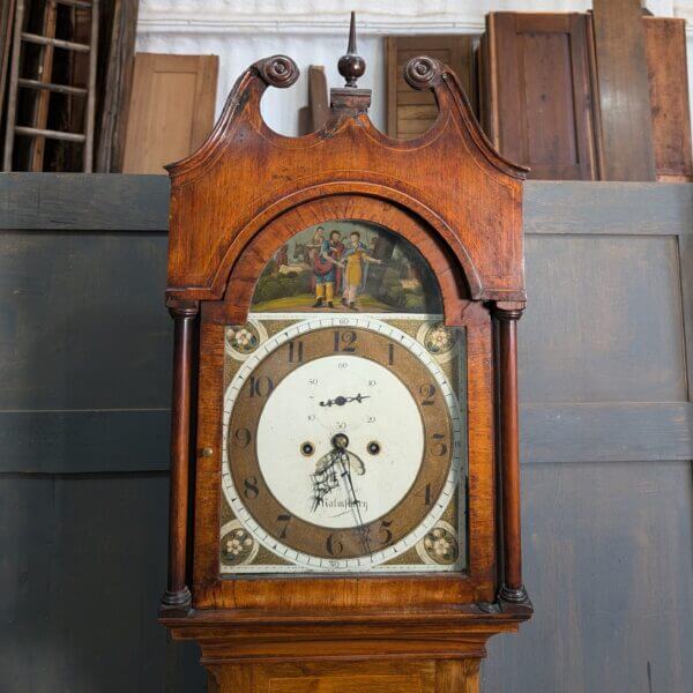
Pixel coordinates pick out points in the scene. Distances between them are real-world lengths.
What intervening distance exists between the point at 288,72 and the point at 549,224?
86 cm

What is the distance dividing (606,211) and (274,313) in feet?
3.43

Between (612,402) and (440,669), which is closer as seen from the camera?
(440,669)

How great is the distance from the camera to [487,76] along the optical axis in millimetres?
1750

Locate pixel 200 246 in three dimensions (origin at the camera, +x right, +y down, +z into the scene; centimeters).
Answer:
(-25, -17, 95)

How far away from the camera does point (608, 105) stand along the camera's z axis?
169 centimetres

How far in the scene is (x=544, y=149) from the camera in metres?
1.72

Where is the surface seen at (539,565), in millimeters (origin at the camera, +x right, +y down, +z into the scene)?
(498, 563, 1450)

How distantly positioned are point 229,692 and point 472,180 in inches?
38.3

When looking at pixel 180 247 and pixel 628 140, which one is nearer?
pixel 180 247

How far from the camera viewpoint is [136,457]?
1411 millimetres

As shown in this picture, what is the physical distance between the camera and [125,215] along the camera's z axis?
1.46 m

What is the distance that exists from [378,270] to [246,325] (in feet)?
0.82

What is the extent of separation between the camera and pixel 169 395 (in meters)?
1.44

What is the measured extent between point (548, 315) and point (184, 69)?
1.38 m

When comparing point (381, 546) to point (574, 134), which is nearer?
point (381, 546)

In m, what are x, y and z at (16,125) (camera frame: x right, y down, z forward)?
(-1.00, -0.67, 1.71)

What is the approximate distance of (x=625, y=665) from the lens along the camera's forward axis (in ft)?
4.72

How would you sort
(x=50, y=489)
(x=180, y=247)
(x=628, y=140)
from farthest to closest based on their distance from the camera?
(x=628, y=140)
(x=50, y=489)
(x=180, y=247)

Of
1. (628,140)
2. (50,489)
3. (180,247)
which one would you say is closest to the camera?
(180,247)

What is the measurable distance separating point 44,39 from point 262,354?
1.39m

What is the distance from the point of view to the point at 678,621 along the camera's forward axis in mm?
1456

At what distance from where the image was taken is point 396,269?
0.99 m
